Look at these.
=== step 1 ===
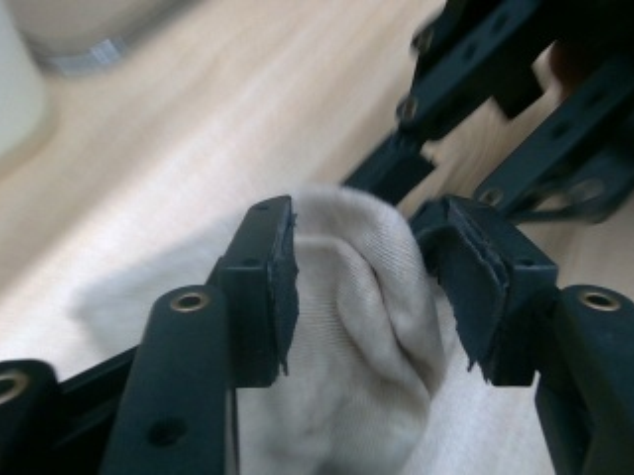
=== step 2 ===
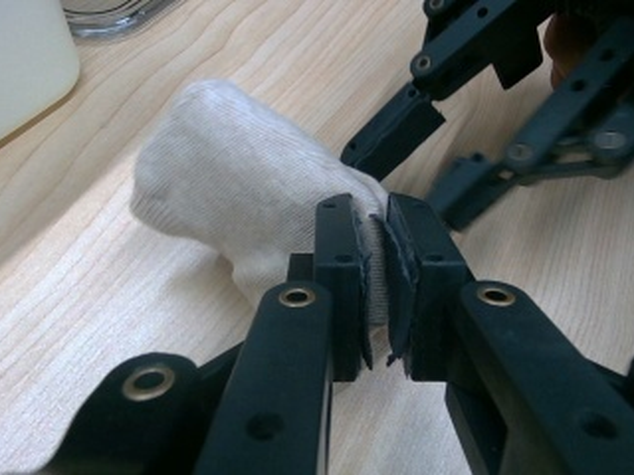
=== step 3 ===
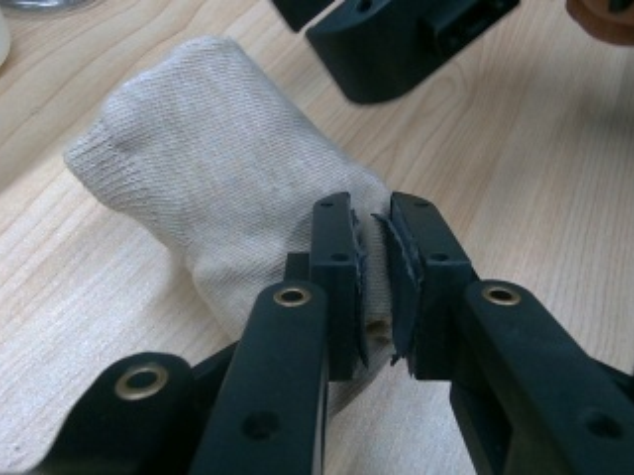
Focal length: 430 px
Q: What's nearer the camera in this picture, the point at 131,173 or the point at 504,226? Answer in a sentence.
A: Looking at the point at 131,173 and the point at 504,226, what sits nearer the lens is the point at 131,173.
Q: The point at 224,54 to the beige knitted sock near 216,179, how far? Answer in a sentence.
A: The distance of the point at 224,54 from the beige knitted sock near 216,179 is about 0.029 metres.
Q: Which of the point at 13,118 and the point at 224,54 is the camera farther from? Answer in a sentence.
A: Between the point at 13,118 and the point at 224,54, the object deeper in the scene is the point at 13,118.
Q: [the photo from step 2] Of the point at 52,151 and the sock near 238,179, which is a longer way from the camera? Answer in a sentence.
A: Between the sock near 238,179 and the point at 52,151, the one that lies farther from the camera is the point at 52,151.
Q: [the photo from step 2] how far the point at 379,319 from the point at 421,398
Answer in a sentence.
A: Measured in 3D, the distance from the point at 379,319 to the point at 421,398 is 0.053 metres.
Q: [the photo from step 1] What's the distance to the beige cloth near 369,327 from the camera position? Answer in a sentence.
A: From the lens, the beige cloth near 369,327 is about 0.101 metres away.
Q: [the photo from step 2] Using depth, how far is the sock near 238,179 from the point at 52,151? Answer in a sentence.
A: The direct distance between the sock near 238,179 and the point at 52,151 works out to 0.111 metres.
